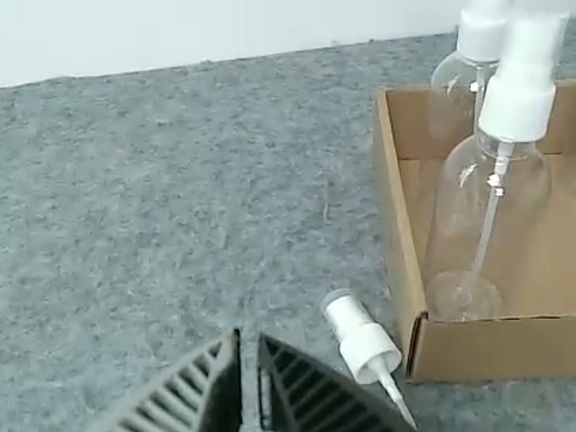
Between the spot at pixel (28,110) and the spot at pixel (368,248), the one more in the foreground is the spot at pixel (368,248).
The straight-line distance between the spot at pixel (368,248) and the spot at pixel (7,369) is 17.4cm.
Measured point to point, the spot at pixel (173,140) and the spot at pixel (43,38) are 14.9cm apart.
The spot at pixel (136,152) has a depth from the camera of 37.1cm.
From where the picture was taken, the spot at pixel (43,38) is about 45.0cm away.
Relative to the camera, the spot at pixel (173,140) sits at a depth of 37.6cm.
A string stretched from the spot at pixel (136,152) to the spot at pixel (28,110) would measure 9.4cm.
